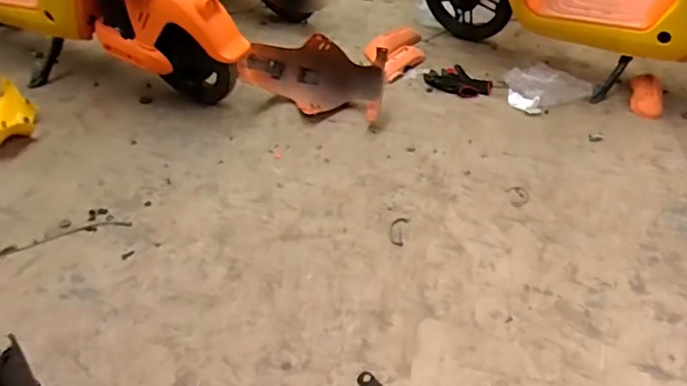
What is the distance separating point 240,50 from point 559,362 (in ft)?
3.79

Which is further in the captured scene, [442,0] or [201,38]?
[442,0]

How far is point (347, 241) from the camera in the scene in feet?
4.05

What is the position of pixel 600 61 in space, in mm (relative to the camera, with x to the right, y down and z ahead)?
(946, -486, 1902)

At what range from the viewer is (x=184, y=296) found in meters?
1.11

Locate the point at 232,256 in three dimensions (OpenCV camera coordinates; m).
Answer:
(-0.238, 0.138, 1.207)

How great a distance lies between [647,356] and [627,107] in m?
0.98

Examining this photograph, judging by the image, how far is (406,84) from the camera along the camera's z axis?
5.983 ft

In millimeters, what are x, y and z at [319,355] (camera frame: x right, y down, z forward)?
(-43, 298, 1001)

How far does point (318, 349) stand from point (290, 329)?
0.07 metres

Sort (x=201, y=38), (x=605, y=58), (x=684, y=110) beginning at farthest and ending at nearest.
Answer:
(x=605, y=58), (x=684, y=110), (x=201, y=38)

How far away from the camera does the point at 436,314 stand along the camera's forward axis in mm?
1063

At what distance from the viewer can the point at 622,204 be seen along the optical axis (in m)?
1.30

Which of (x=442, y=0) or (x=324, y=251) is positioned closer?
(x=324, y=251)

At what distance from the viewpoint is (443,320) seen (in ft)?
3.45

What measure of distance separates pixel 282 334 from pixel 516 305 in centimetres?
46.9

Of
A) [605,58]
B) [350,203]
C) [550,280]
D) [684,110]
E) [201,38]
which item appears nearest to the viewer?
[550,280]

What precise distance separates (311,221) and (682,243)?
2.855 ft

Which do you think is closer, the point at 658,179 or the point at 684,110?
the point at 658,179

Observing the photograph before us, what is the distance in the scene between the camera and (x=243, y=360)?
3.265 ft

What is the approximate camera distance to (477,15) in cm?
215.1

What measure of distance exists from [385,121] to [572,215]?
61.1 cm

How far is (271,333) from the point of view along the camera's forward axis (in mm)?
1042
